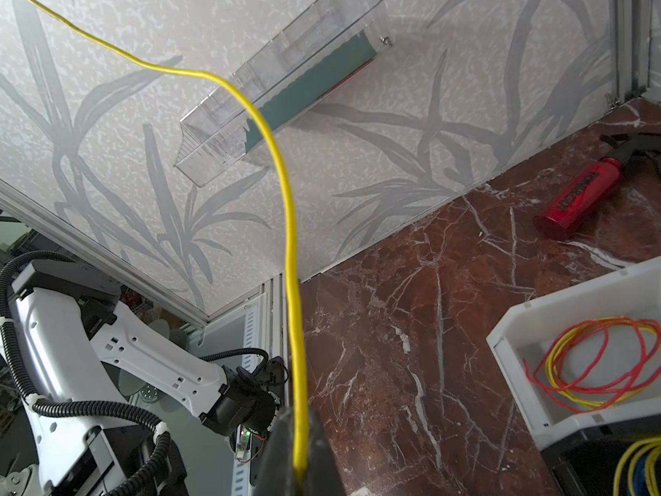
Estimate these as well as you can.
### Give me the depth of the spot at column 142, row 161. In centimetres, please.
56.6cm.

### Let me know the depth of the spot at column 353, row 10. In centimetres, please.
46.4cm.

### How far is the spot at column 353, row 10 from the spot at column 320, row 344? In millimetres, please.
530mm.

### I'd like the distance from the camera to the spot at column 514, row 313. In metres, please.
0.392m.

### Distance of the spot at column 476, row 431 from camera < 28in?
Yes.

